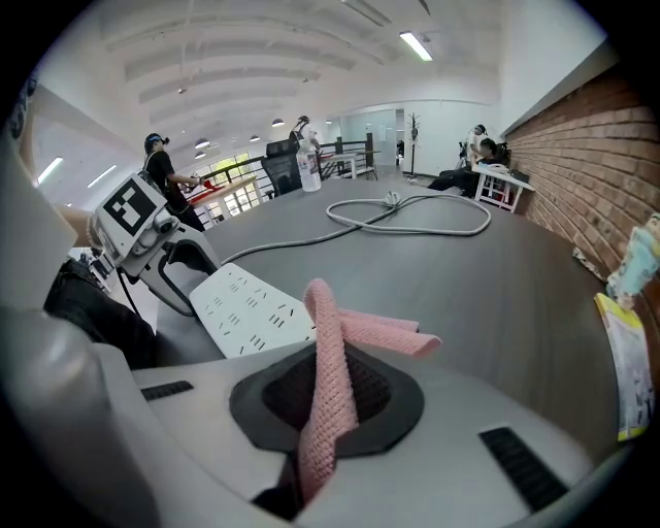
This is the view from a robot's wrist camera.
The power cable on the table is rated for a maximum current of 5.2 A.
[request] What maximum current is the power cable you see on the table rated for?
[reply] The power cable is rated for a maximum current of 5.2 A.
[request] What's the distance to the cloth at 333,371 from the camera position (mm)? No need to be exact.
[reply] around 69 millimetres
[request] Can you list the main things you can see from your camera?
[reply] I can see a dark table with a white power strip, a looped cable, a plastic bottle and a pink cloth, plus another gripper with a square marker, a brick wall and some people in the background.
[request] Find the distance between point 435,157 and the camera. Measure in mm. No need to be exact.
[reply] around 3428 millimetres
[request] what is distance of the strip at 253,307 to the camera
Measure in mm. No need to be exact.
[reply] around 150 millimetres
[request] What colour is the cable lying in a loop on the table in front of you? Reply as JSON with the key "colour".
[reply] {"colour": "grey"}
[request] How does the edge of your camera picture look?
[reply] The picture has a wide fisheye look, with curved distortion and dark corners.
